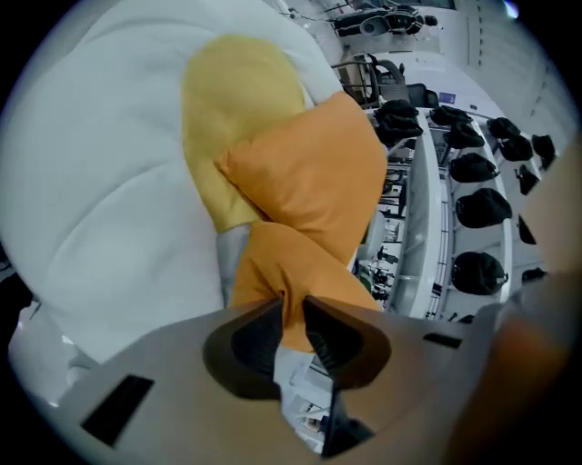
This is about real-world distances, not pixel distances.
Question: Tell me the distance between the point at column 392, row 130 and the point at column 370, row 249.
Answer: Approximately 632 mm

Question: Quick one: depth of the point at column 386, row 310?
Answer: Approximately 799 mm

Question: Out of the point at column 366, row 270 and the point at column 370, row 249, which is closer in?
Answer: The point at column 370, row 249

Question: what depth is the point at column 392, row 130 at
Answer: Approximately 504 mm

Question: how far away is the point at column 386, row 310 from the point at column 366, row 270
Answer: Approximately 386 mm

